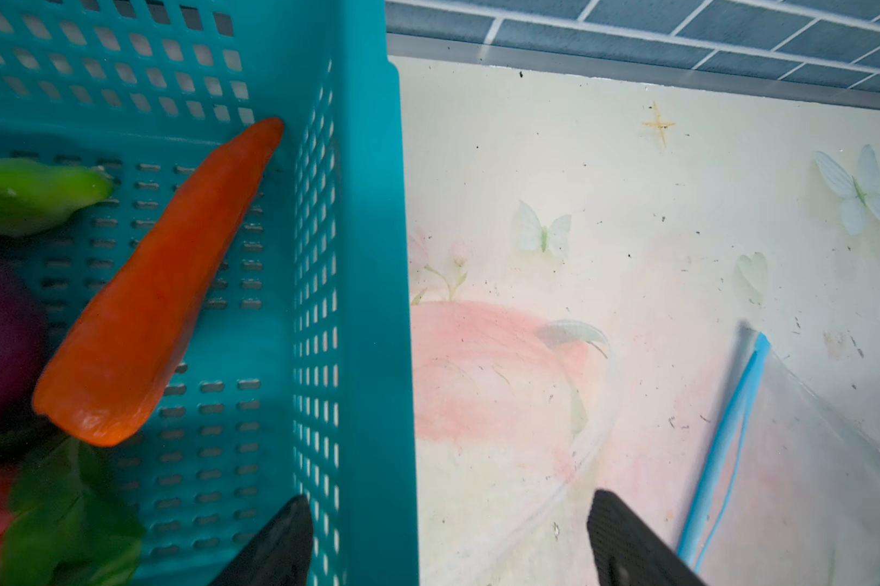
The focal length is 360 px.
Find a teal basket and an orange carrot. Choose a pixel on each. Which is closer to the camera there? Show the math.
Teal basket: pixel (119, 55), depth ≈ 14.3 cm
Orange carrot: pixel (108, 371), depth ≈ 11.3 cm
Comparison: 11.3 < 14.3
Answer: orange carrot
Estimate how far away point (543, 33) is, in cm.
27.3
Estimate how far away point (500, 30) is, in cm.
26.4
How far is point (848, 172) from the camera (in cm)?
35.9
